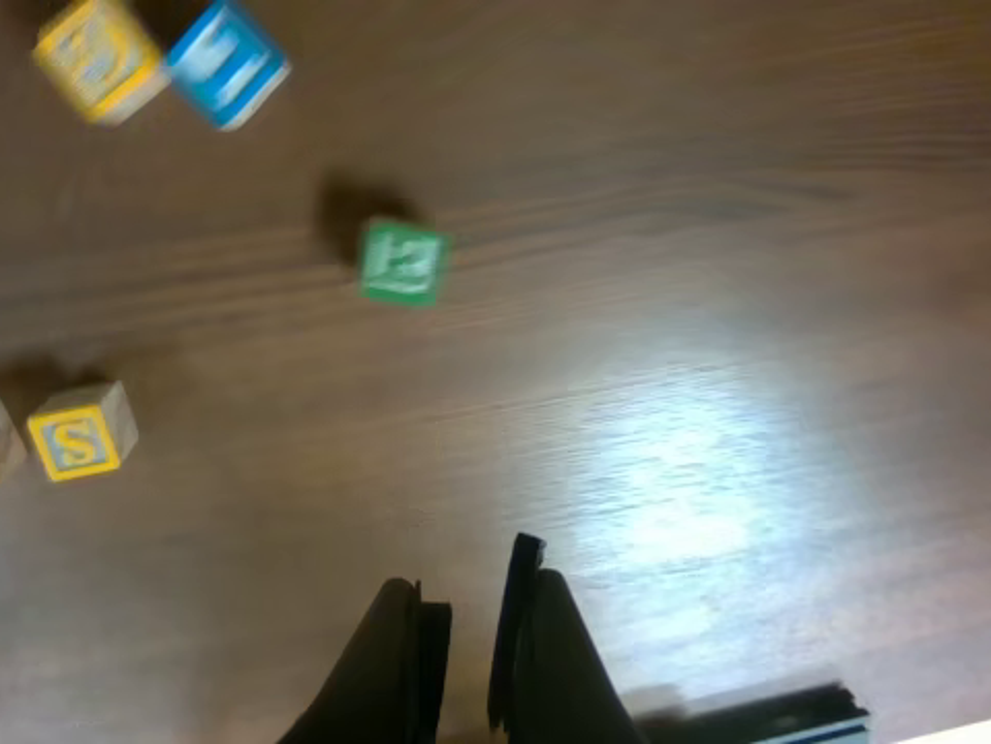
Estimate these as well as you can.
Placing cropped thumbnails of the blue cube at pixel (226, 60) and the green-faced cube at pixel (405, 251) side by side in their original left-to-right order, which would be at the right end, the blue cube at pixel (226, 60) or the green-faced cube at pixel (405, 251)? the green-faced cube
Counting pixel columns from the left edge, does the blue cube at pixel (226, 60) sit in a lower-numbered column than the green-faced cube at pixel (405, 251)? yes
